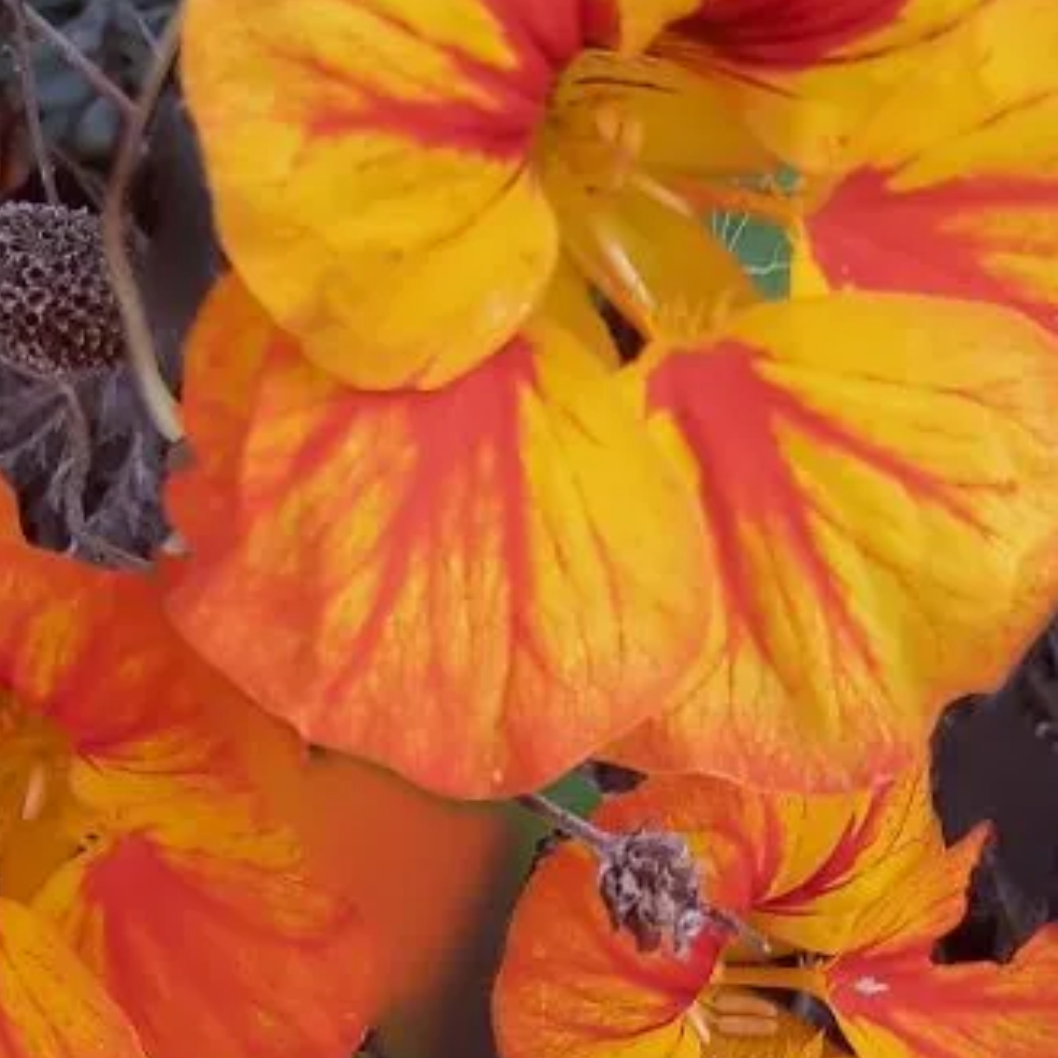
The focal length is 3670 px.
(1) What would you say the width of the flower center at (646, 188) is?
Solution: 1.1 cm.
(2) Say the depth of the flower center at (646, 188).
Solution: 19.0 cm.
